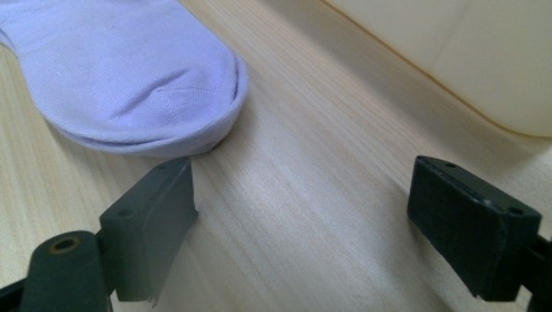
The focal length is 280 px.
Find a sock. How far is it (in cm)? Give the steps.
Pixel: (137, 79)
Edges: (25, 78), (248, 78)
Apparent size = 248 - 25 = 223 px
True size ~ 10.3 cm
Depth = focal length * true size / apparent size = 280 * 10.3 / 223 = 12.9 cm
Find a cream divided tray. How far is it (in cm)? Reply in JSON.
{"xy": [478, 42], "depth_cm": 10.0}
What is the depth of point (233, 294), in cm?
9.1
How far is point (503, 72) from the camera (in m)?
0.100
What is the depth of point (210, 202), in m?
0.106
